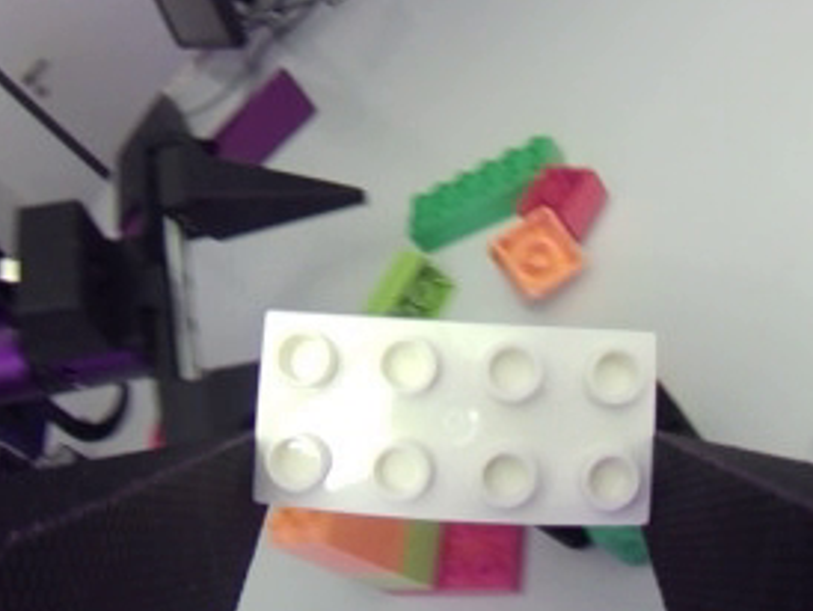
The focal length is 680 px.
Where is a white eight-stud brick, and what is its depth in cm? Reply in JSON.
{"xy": [458, 407], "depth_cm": 11.3}
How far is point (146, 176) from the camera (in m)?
0.28
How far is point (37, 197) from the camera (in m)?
2.40
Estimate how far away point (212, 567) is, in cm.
8.6
